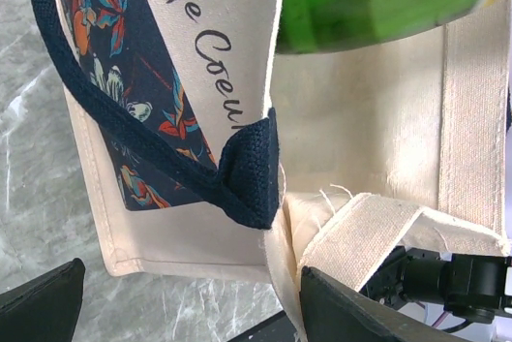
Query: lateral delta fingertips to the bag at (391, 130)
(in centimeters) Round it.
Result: Estimate: 11 cm right.
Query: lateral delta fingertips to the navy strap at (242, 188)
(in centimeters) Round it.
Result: Estimate: 2 cm right.
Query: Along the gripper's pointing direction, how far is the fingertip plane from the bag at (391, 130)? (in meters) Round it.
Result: Approx. 0.10 m.
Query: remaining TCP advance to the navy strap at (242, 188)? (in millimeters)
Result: The navy strap at (242, 188): 10 mm.
